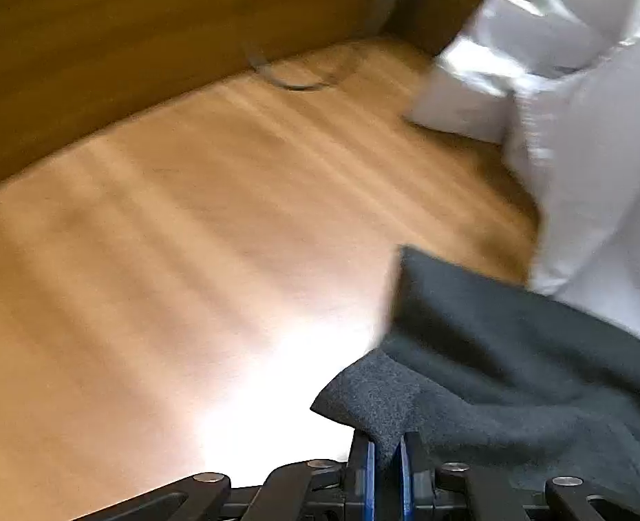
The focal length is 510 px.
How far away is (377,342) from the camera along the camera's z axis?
27.6 centimetres

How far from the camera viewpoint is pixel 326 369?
256 millimetres

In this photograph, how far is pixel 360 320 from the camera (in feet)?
0.92

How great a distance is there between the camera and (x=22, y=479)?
0.18 metres

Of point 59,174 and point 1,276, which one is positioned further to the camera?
point 59,174

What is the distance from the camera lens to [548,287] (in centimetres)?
33.6

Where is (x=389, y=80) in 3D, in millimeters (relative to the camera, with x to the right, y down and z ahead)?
(61, -169, 461)

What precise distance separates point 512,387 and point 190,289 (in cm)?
18.3

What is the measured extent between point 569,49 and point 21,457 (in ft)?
1.55

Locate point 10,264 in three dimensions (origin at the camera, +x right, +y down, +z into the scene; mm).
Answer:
(-164, -2, 236)

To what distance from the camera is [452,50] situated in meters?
0.39

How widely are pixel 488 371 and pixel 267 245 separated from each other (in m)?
0.14

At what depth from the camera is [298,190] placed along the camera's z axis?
330 mm

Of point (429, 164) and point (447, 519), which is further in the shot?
point (429, 164)

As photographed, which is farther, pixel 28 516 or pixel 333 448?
pixel 333 448

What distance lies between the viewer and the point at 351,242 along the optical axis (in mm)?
317

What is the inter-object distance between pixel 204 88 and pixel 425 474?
337mm

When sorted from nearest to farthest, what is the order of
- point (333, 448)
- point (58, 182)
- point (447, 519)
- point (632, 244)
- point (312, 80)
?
point (447, 519), point (333, 448), point (58, 182), point (632, 244), point (312, 80)

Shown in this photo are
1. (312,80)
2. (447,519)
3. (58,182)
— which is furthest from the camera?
(312,80)

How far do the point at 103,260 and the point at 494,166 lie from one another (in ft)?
1.06

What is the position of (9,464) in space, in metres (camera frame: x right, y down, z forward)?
(-0.138, 0.082, 0.181)

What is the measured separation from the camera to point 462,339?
0.27m

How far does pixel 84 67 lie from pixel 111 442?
0.20 meters
